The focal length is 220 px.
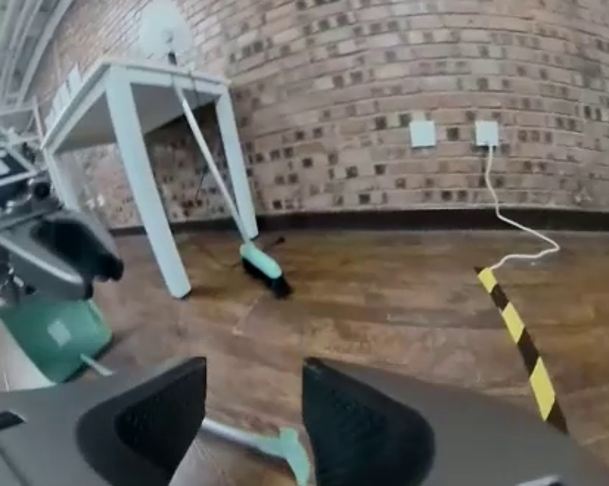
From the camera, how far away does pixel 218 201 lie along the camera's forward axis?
1.082 m

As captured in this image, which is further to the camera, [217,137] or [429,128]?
[217,137]

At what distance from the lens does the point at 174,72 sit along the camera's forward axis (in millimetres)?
515

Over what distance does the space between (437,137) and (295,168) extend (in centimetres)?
55.7

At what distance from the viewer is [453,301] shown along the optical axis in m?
0.499

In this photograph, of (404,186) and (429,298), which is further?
(404,186)

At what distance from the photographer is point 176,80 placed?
527mm

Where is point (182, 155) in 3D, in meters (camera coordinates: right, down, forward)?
(-0.645, -0.484, 1.024)

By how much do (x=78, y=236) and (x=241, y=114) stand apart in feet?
2.996

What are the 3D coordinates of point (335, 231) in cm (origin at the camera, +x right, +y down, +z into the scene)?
(13.4, -4.7, 96.0)

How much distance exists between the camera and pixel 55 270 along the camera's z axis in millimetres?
97

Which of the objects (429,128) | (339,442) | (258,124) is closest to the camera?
(339,442)

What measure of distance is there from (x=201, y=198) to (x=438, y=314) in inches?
45.44

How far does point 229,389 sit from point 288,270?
424 millimetres

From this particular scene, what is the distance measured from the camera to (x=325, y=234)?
94.9 cm

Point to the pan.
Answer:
(55, 335)

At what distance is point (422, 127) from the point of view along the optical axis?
0.722m

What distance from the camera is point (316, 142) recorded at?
0.842m
